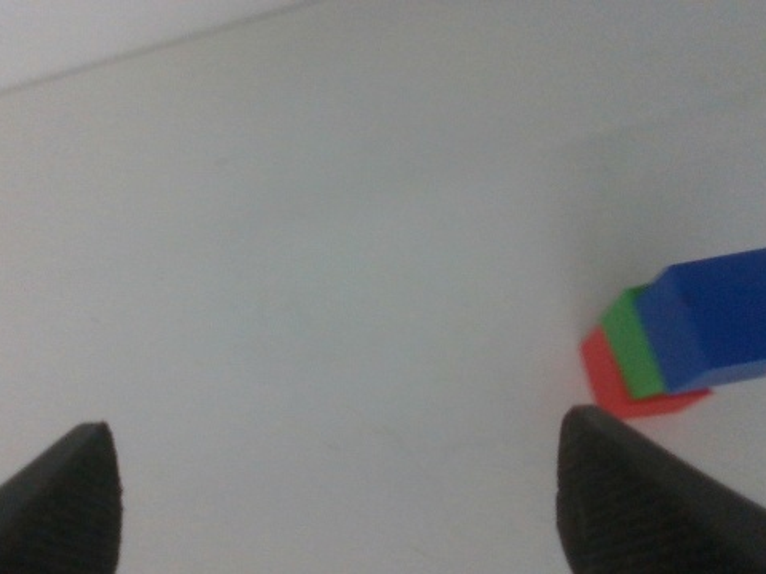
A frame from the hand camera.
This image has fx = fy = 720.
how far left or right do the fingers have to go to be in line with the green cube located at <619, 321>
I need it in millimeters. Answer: 162 millimeters right.
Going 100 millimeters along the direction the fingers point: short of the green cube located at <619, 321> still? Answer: Yes.
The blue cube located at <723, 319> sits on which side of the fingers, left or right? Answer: Right.
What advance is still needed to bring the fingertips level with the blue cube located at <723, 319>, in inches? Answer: About 7.8 inches.
